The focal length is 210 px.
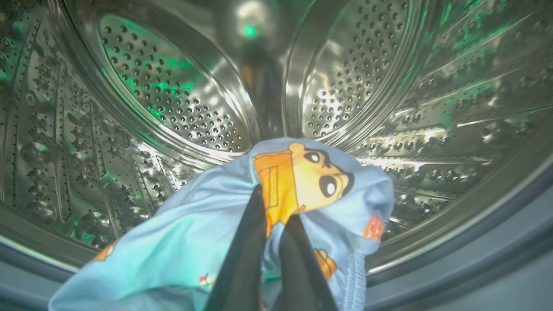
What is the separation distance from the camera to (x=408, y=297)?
128mm
